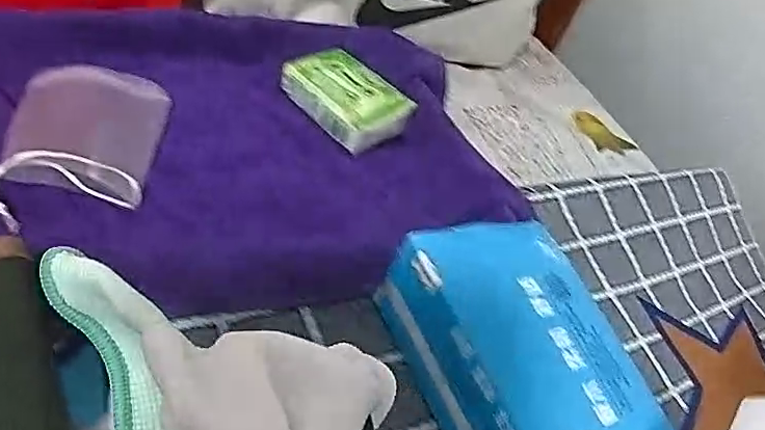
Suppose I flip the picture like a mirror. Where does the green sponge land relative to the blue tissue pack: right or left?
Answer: right
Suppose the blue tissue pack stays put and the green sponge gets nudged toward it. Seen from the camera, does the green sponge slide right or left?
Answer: right
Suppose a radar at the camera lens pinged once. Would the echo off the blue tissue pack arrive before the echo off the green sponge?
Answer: yes
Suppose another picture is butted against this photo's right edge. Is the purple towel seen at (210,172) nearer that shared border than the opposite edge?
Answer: no
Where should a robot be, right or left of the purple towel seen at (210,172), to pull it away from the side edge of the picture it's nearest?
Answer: right
